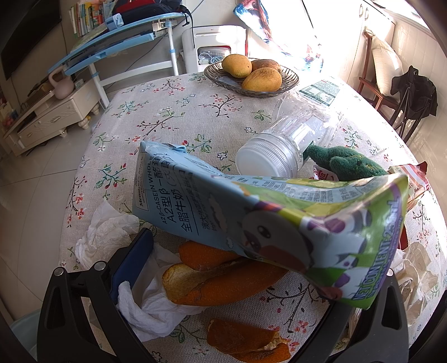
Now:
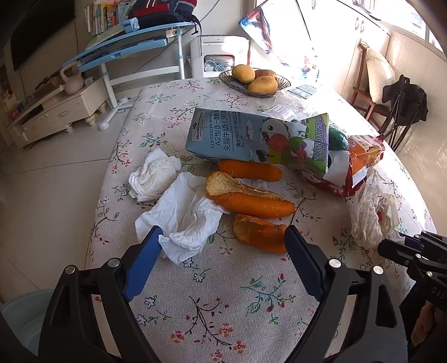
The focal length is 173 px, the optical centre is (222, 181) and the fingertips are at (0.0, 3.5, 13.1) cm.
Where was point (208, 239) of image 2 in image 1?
[175, 338]
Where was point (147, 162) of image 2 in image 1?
[93, 225]
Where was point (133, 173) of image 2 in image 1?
[81, 239]
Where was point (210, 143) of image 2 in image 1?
[159, 216]
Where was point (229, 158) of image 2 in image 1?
[195, 241]
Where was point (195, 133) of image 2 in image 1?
[137, 195]
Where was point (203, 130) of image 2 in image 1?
[145, 194]
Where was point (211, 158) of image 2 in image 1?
[171, 233]
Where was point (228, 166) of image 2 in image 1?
[192, 256]
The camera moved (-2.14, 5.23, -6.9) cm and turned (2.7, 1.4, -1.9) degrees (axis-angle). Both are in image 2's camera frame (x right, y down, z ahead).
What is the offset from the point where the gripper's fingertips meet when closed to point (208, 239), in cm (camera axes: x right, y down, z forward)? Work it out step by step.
Same point in image 1: (175, 338)
Lens distortion: too large to triangulate
Depth ≈ 13.3 cm
Right of the camera = (x - centre x) * depth / focal length = (208 - 222) * 13.3 / 173 = -1.1 cm
Down from the camera = (y - centre y) * depth / focal length = (239 - 181) * 13.3 / 173 = 4.5 cm
From the fingertips = (right, down, depth) - fingertips = (-1.1, 4.5, 13.3) - (0.0, 3.5, 13.1) = (-1.1, 1.0, 0.2) cm
Would closing now pinch that exact spot? maybe
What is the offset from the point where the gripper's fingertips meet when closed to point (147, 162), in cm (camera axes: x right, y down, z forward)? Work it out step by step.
Same point in image 1: (93, 225)
Lens distortion: too large to triangulate
Depth ≈ 16.0 cm
Right of the camera ≈ -7.5 cm
Down from the camera ≈ -1.9 cm
From the fingertips = (right, down, depth) - fingertips = (-7.5, -1.9, 16.0) - (0.0, 3.5, 13.1) = (-7.5, -5.4, 2.9) cm
Would closing now pinch that exact spot? no
